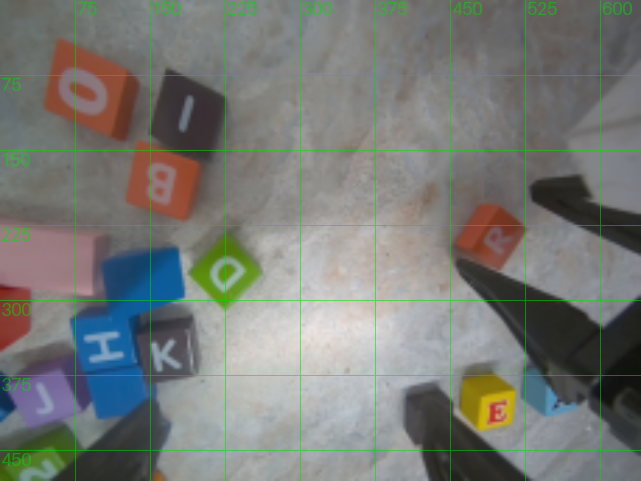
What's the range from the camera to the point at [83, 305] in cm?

13.8

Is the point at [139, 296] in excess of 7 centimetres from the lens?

Yes

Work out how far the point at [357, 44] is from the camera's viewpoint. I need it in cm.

15.3

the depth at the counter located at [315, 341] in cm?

17.9

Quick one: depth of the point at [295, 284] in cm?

16.8

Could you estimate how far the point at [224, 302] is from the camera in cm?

14.4

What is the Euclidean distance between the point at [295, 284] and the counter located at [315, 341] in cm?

4.1

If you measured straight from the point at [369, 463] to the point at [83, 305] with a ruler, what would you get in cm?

22.8

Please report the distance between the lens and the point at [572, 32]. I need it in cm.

18.6

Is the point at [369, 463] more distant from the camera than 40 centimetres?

No

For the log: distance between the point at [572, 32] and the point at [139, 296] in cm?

28.9

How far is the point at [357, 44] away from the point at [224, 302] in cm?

15.1

